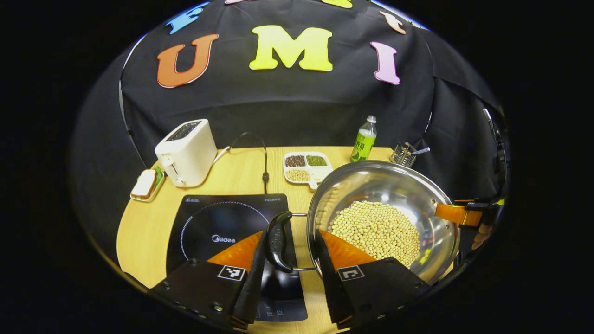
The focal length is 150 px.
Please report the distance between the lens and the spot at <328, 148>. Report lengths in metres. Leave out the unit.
0.584
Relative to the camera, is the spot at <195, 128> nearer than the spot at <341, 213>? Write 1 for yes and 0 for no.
0
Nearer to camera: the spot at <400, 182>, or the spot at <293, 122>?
spot at <400, 182>
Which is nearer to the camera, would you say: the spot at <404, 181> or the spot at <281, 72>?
spot at <404, 181>
